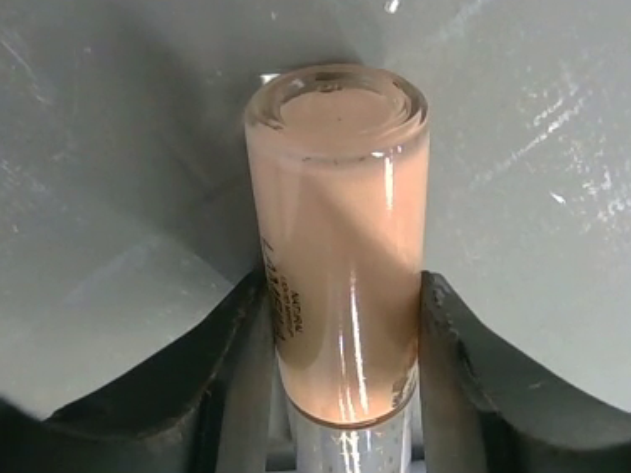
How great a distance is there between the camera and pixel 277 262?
0.123m

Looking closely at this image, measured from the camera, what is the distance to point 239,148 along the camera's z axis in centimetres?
12.8

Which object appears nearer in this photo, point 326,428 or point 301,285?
point 301,285

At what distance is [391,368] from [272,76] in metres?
0.064

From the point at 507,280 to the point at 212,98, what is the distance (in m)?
0.097

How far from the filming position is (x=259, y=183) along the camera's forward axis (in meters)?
0.116

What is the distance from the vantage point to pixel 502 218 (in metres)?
0.160

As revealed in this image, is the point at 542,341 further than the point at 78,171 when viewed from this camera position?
Yes

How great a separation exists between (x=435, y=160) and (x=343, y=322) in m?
0.043

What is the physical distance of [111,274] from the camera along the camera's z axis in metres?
0.138

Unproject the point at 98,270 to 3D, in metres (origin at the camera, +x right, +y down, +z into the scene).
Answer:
(-0.044, 0.007, 0.136)

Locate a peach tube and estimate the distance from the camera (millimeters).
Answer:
(336, 220), 111 millimeters

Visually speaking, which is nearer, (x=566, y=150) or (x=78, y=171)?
(x=78, y=171)

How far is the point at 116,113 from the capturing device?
11.7 cm

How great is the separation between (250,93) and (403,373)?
0.219 ft

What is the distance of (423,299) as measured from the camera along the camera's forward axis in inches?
5.17

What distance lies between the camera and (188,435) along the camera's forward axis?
73 millimetres

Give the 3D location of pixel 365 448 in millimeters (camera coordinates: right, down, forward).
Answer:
(11, 48, 149)
